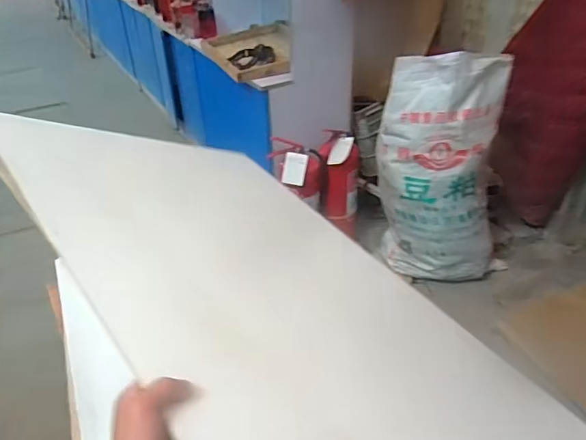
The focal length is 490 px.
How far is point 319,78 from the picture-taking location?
189.8 centimetres

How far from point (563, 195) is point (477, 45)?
0.81 metres

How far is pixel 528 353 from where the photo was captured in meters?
1.96

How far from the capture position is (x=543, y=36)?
6.413ft

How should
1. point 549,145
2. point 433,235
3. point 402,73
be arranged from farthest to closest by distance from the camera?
point 549,145, point 433,235, point 402,73

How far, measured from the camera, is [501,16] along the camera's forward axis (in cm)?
215.2

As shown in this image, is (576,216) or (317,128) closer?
(317,128)

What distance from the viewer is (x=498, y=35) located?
86.36 inches

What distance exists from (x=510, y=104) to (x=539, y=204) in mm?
483

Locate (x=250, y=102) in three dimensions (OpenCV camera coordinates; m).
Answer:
(-0.166, -0.464, 1.951)

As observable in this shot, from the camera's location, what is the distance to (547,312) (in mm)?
1973

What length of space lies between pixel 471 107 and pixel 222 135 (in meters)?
1.15

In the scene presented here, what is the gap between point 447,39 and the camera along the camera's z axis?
94.55 inches

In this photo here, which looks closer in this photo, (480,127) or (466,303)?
(480,127)

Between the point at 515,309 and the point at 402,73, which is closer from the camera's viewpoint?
the point at 402,73

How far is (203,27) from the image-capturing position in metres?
2.42

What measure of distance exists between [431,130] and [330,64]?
0.48m

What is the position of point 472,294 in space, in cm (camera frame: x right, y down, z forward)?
(71.8, 29.7, 197.3)

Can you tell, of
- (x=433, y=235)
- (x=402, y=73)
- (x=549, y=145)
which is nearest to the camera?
(x=402, y=73)

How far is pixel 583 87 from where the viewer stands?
69.81 inches

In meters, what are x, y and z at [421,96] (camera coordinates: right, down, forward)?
(0.431, -0.413, 1.650)

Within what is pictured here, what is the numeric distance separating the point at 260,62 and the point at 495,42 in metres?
1.08

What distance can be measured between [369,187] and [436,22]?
746 millimetres
